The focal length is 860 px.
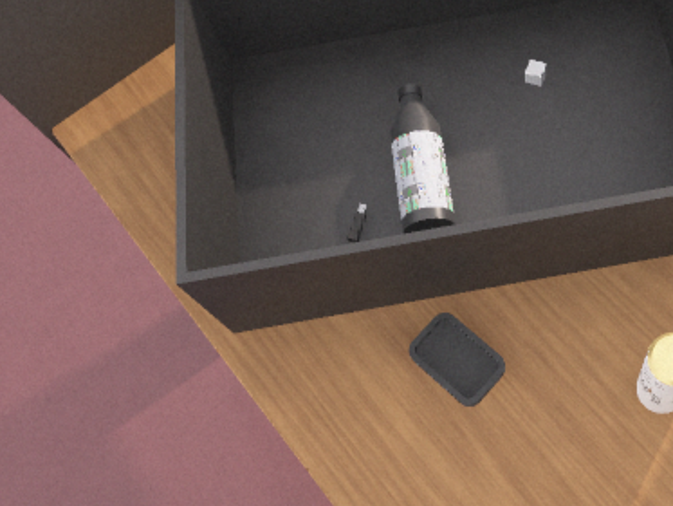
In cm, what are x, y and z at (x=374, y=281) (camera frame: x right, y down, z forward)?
(4.1, 3.0, 94.6)

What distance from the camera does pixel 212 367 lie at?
6.687ft

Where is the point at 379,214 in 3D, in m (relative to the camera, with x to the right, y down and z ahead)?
(0.053, -0.048, 1.068)

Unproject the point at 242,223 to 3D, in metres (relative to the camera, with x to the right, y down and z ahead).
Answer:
(-0.114, -0.038, 1.107)

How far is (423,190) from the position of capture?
3.270 feet

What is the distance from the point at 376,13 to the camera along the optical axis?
1.132 m

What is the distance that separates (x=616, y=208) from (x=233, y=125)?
543 mm

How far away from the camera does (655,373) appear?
0.792 meters

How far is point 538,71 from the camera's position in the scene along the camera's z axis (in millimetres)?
1067

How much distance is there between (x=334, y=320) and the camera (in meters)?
1.032

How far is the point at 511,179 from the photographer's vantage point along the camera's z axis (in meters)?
1.044

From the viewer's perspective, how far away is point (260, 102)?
1.170 metres

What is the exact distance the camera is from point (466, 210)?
104.3cm
